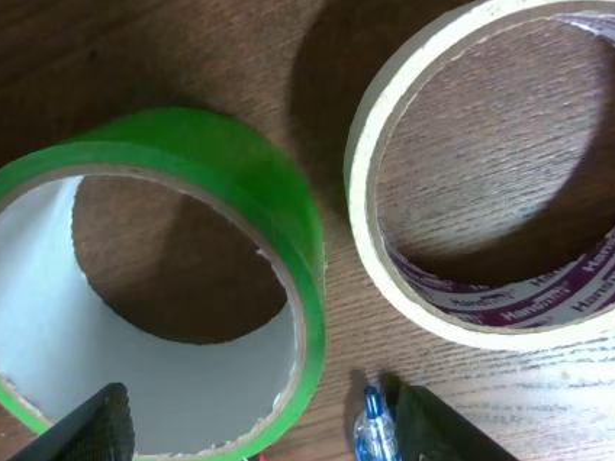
1. If I'm looking through this camera, how far away is the spot at x=163, y=7?
roughly 12.4 cm
2. At which pixel can you see a white tape roll, and how far away, in cm?
x=547, y=164, 13.9 cm
3. At what distance from the camera does the green tape roll @ x=141, y=279 appear?
roughly 15.6 cm
4. How far off is the spot at x=244, y=428 from whoever took this picture?
roughly 11.7 cm
